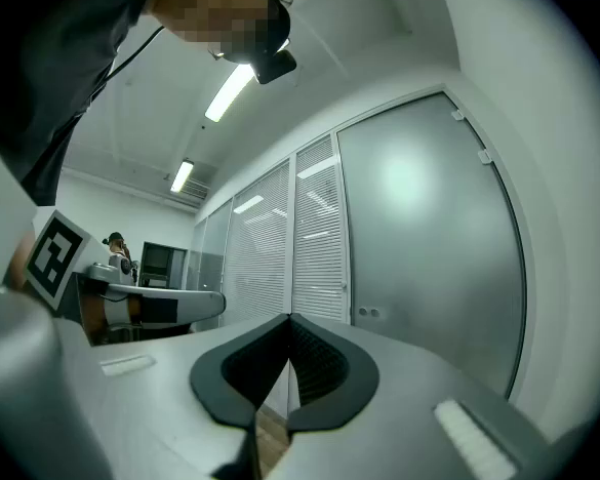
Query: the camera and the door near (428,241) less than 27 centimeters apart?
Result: No
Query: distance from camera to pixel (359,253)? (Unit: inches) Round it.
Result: 32 inches
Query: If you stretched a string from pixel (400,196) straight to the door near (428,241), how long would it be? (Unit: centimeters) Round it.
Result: 28 centimeters
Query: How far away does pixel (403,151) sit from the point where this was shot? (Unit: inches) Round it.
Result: 30 inches
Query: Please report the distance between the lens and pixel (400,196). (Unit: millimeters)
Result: 742 millimeters
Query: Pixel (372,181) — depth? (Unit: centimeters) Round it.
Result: 86 centimeters
